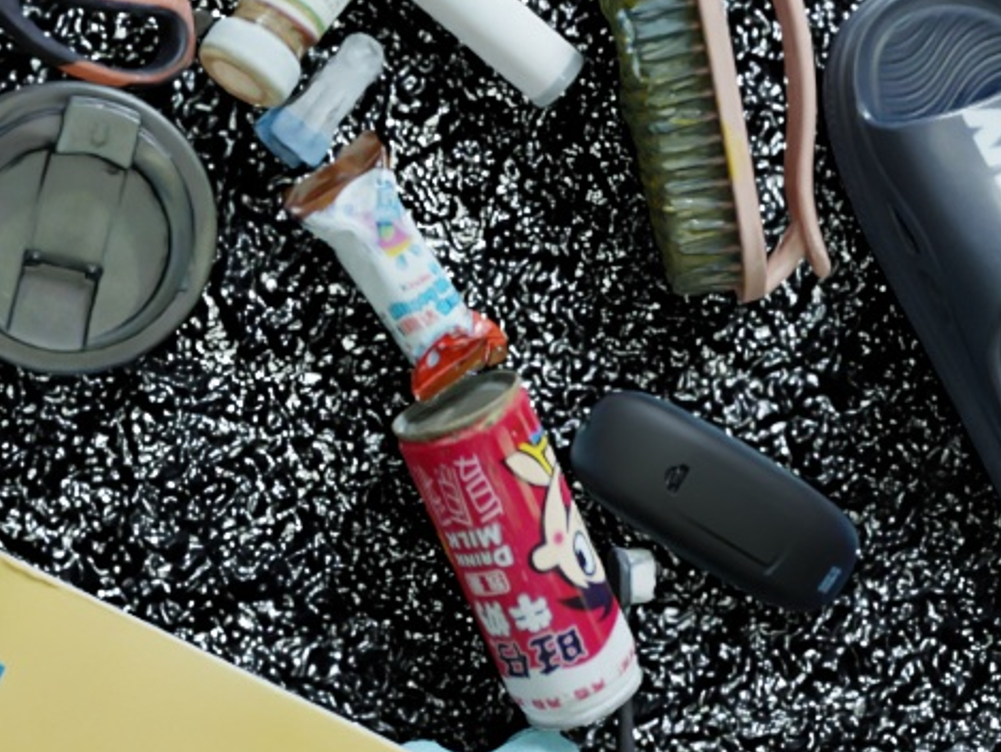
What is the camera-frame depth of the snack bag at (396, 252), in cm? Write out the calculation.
Edge pixels: (324, 164), (467, 376)
Physical size across the view ≈ 9.8 cm
Apparent size = sqrt((467 - 324)^2 + (376 - 164)^2) = 256 px
Focal length ≈ 1950 px
Distance from the camera = focal length * physical size / apparent size = 1950 * 9.8 / 256 = 74.6 cm
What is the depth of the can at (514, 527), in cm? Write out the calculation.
Edge pixels: (448, 388), (598, 723)
Physical size across the view ≈ 14.2 cm
Apparent size = sqrt((598 - 448)^2 + (723 - 388)^2) = 367 px
Distance from the camera = focal length * physical size / apparent size = 1950 * 14.2 / 367 = 75.4 cm
